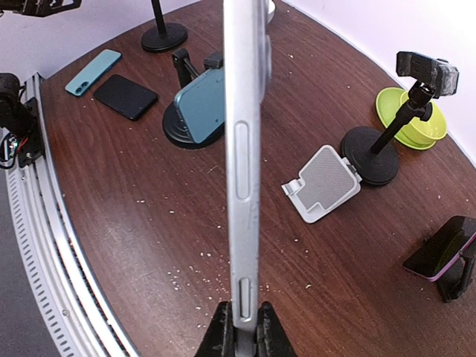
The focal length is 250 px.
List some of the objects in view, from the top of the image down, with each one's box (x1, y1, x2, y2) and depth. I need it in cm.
- black phone stand: [141, 0, 187, 53]; 50.2 cm
- black phone stand: [163, 48, 224, 149]; 39.6 cm
- blue smartphone: [65, 50, 122, 97]; 49.2 cm
- black camera stand: [341, 52, 459, 186]; 37.6 cm
- blue smartphone: [174, 68, 225, 144]; 25.2 cm
- black smartphone: [93, 74, 158, 121]; 43.5 cm
- black phone stand: [341, 81, 434, 186]; 37.5 cm
- yellow-green plate: [376, 87, 436, 150]; 43.7 cm
- yellow-green bowl: [400, 91, 447, 144]; 35.4 cm
- white phone stand: [282, 145, 361, 223]; 30.0 cm
- black smartphone: [403, 216, 476, 282]; 27.1 cm

